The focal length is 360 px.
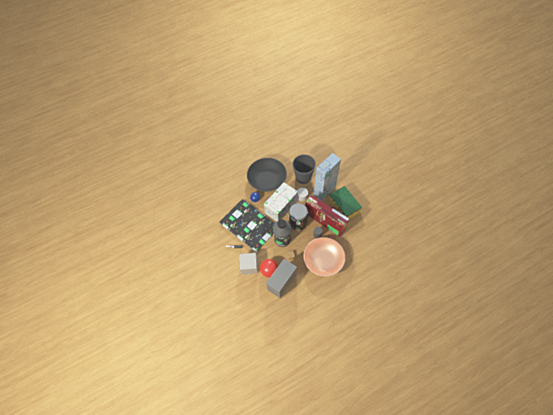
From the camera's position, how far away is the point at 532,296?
1215 millimetres

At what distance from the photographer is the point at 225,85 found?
1.74 meters

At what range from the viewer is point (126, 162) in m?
1.55

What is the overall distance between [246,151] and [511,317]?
1.15 meters

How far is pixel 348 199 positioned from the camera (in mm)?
1379

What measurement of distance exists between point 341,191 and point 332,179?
7.7 cm

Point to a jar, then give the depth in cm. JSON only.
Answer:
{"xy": [298, 217], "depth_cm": 128.3}

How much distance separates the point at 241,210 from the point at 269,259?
25.0 cm

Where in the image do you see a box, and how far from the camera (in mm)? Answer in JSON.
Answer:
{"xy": [327, 216], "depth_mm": 1292}

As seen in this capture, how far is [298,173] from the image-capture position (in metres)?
1.39

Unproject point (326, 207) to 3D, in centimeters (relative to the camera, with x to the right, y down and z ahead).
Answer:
(17.9, -0.1, 130.2)

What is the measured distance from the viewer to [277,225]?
4.065 ft

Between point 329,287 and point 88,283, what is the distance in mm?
862

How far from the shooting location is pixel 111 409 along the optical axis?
110.4 centimetres

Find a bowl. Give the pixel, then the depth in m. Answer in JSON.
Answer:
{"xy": [266, 174], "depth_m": 1.489}

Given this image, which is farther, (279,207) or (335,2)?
(335,2)

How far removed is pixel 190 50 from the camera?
1.87 m

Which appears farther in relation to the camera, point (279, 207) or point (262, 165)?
point (262, 165)

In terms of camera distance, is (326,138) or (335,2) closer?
(326,138)

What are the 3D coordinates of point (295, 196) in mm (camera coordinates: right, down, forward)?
(73, -40, 1376)
